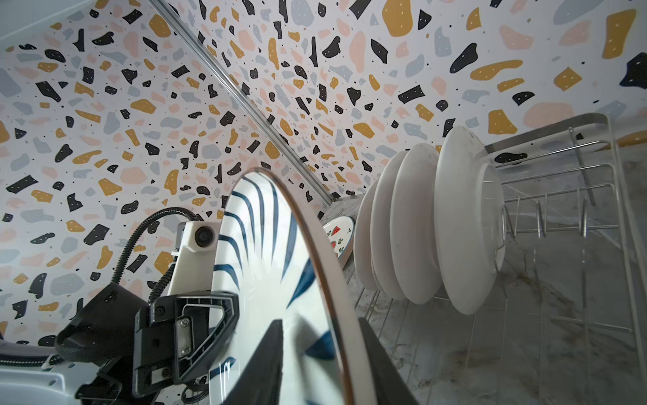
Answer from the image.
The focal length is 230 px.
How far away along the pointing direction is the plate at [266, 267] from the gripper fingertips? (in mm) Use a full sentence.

Ignoring sideways offset, the plate at [266, 267] is ahead of the fingertips along the gripper's pointing direction by 45 mm.

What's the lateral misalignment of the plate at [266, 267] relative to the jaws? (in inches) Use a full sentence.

Measured left/right from the fingertips, the plate at [266, 267] sits 1.2 in left.

